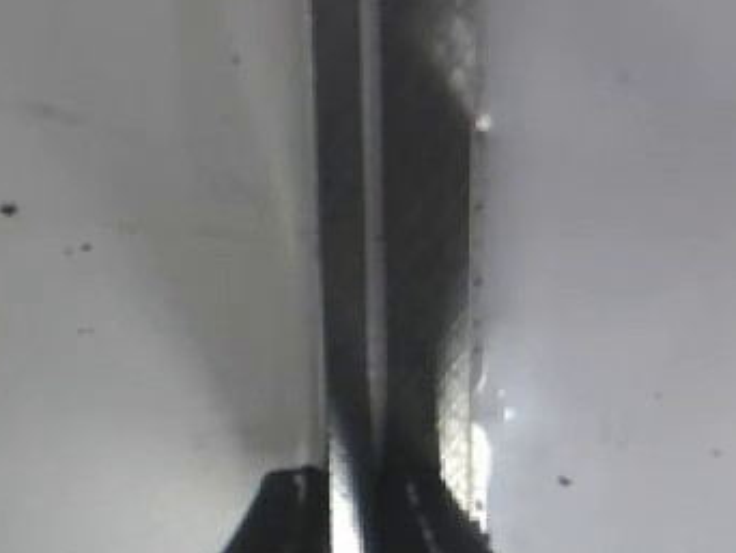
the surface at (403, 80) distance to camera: 9.8 cm
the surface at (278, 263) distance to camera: 10.5 cm
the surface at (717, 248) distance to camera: 10.8 cm
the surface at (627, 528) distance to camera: 12.0 cm
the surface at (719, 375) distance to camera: 11.4 cm
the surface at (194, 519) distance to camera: 11.8 cm
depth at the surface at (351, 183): 10.2 cm
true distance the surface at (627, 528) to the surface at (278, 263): 5.0 cm
